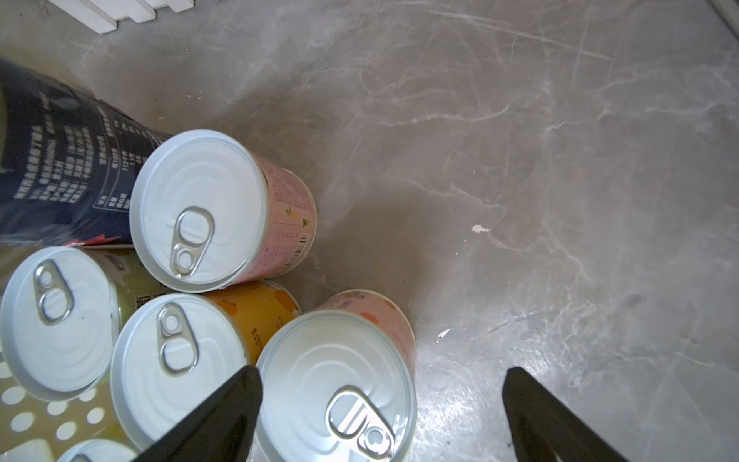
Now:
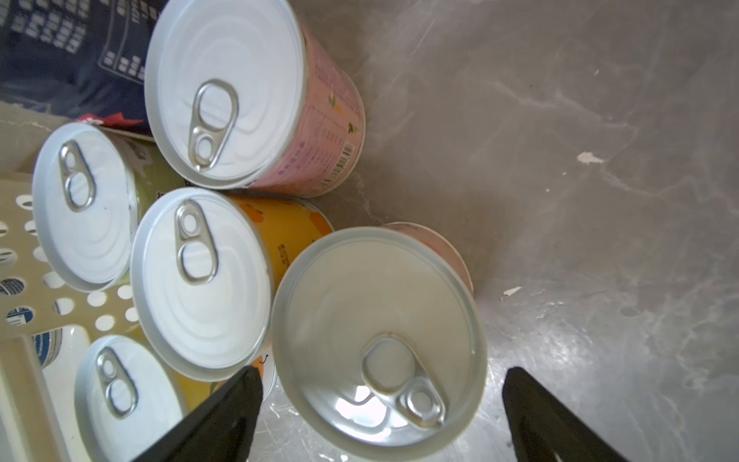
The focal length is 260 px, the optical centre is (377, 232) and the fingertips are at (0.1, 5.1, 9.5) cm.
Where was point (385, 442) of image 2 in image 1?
out of view
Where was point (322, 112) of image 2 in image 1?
[281, 222]
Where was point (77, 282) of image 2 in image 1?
[45, 393]
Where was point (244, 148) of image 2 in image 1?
[219, 257]
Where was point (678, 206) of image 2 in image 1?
[539, 256]
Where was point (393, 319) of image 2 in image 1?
[349, 377]
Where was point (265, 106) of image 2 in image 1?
[236, 225]
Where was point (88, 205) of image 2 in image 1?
[64, 318]
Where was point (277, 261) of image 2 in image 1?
[251, 344]
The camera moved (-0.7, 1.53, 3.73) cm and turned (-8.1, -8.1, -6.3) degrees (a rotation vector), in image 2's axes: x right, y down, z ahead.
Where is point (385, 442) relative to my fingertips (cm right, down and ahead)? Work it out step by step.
In image 1: out of view, so can't triangulate
Depth by eye: about 9.0 cm
Right of the camera: about 0.3 cm
Down from the camera: about 6.8 cm
From the fingertips = (right, down, depth) - fingertips = (0.3, 6.8, 9.0) - (0.1, 5.1, 9.5) = (0.2, 1.7, -0.5) cm
If I closed now, would that point be between the fingertips? maybe
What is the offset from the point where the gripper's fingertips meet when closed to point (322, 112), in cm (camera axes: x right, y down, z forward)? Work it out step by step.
In image 1: (281, 222)
Lens distortion: small, but non-square pixels can throw off triangulation
Depth by eye: about 10.4 cm
Right of the camera: about -2.2 cm
Down from the camera: about -4.5 cm
From the fingertips = (right, down, depth) - fingertips = (-2.2, -4.5, 10.4) - (0.1, 5.1, 9.5) = (-2.3, -9.6, 0.9) cm
If I closed now, would that point be between the fingertips? no
